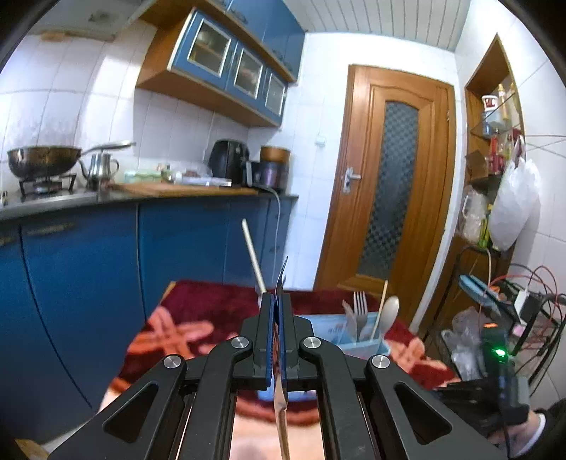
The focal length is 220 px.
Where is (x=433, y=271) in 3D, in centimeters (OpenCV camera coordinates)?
(112.1, 21.5, 128.1)

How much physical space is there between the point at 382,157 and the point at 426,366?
1.340m

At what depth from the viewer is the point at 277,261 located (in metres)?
1.667

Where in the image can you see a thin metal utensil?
[282, 417]

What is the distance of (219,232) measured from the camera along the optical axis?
0.948 metres

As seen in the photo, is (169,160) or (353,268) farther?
(353,268)

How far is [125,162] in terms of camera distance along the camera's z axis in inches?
33.54

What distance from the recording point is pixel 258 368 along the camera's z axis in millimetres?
69

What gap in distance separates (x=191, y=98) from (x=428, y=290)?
2020 millimetres

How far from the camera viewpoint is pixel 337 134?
1.426m

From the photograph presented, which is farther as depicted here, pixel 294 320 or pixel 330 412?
pixel 294 320

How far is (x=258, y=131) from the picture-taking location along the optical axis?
167.6cm

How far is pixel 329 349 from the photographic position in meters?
0.074

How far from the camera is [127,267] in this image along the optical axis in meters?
0.554

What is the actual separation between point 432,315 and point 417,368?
3.836 feet

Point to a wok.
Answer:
(44,160)

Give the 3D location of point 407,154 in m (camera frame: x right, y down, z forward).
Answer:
(0.884, -0.600, 1.219)

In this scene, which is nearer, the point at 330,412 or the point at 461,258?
the point at 330,412

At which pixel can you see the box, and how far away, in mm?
(340, 329), 296 mm

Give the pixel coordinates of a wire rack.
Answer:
[509, 318]

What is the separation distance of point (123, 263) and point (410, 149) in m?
1.683
